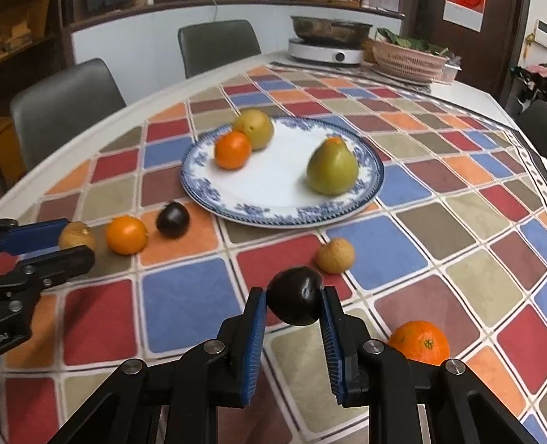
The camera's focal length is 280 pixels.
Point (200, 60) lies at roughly 78.7 centimeters from the camera.
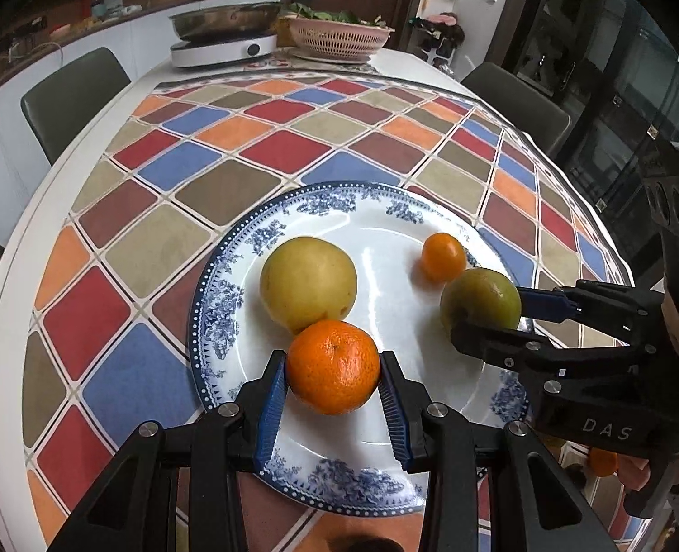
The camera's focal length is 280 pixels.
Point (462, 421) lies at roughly 6.8 centimeters from the camera.
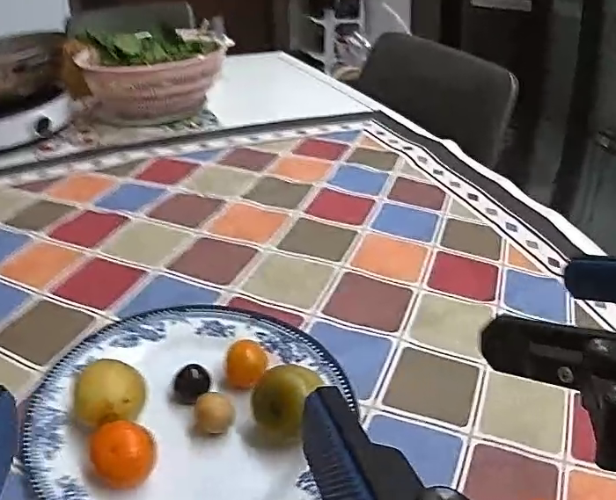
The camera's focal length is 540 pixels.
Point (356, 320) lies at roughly 44.1 centimeters from the camera.
